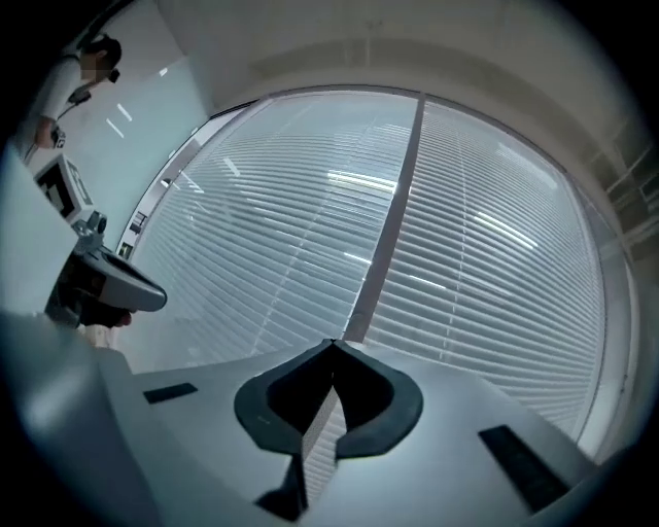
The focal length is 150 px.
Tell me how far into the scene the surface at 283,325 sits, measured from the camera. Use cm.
26.8
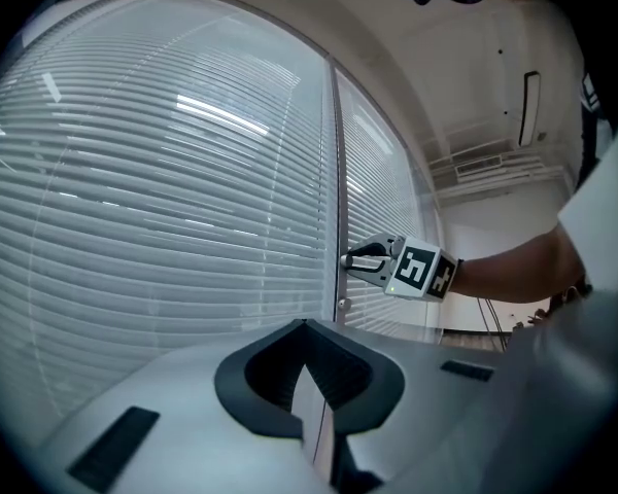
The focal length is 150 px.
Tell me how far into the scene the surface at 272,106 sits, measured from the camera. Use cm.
28.3
